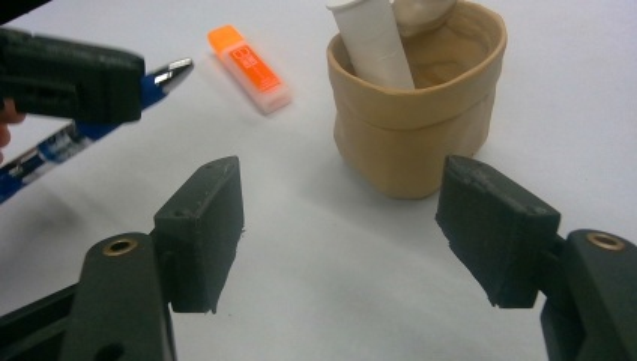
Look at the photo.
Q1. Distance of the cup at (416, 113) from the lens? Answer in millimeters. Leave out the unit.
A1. 127

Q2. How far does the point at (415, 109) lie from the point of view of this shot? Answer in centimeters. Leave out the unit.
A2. 12.5

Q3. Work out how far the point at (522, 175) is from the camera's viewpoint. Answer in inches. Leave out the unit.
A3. 7.2

